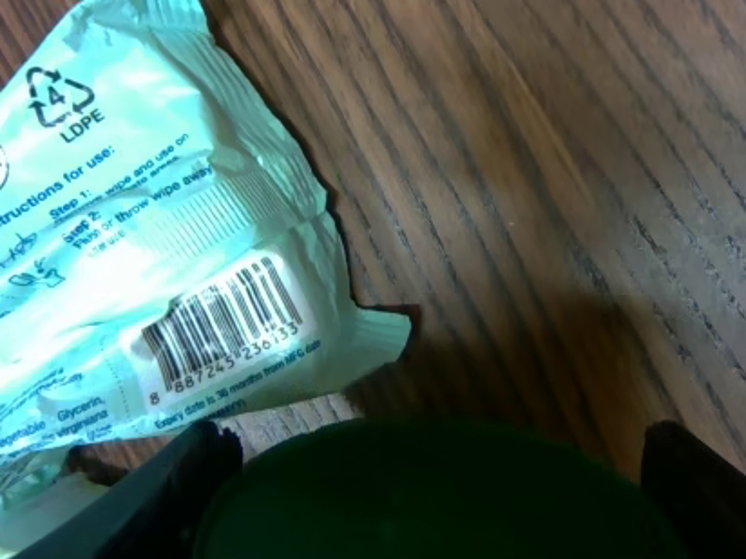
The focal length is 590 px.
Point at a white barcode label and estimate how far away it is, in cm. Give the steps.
Pixel: (236, 322)
Endpoints: (142, 383), (296, 284)
Size in the image = √((296 - 142)² + (383 - 284)²) = 183 px
True size ≈ 2.9 cm
Depth = focal length × true size / size in the image = 590 × 2.9 / 183 = 9.3 cm
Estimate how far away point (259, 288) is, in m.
0.10
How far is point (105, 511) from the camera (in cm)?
6.3
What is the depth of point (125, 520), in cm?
6.1
